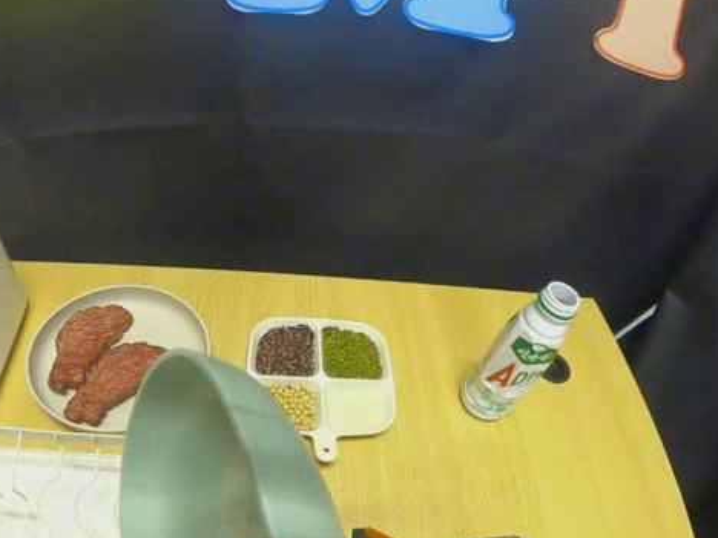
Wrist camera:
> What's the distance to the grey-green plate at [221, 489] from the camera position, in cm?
Approx. 19.8 centimetres.
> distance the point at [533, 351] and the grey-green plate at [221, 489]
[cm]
Approx. 33.9 centimetres.
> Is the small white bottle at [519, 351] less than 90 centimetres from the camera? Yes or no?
Yes.
